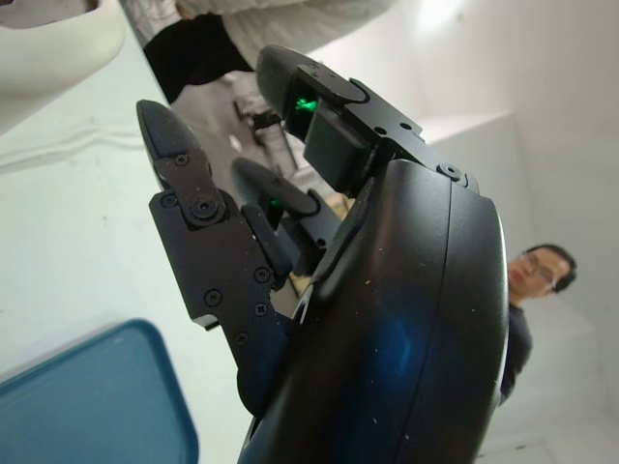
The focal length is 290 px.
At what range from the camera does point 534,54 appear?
2.099 m

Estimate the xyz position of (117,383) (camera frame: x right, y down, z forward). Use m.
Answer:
(-0.157, 0.135, 0.249)

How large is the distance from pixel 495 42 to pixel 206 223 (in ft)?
10.073

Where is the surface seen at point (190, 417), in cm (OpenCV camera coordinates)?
(-11.2, 19.6, 29.8)

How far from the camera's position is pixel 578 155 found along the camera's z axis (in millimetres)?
2119

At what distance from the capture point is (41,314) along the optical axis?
212mm

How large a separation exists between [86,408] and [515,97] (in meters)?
3.076

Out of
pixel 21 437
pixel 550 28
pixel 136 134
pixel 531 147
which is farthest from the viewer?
pixel 531 147

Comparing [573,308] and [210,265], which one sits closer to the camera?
[210,265]

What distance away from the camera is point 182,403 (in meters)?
0.297

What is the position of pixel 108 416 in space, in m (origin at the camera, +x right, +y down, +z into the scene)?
(-0.155, 0.154, 0.233)

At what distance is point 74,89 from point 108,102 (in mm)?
45

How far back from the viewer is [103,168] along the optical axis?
31.4 cm

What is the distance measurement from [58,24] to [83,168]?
0.239 metres

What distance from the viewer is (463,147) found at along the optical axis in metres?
2.393

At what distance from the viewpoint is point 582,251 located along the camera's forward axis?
2.384 meters

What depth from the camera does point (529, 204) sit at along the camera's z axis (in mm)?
2587

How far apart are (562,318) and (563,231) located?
908 mm

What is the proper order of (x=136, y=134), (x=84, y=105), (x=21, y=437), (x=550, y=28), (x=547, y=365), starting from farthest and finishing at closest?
(x=547, y=365) → (x=550, y=28) → (x=136, y=134) → (x=84, y=105) → (x=21, y=437)

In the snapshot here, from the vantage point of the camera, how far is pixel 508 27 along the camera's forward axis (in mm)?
2159

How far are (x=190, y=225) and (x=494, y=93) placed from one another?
3.108 metres

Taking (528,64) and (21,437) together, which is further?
(528,64)

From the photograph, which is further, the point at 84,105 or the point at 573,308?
the point at 573,308
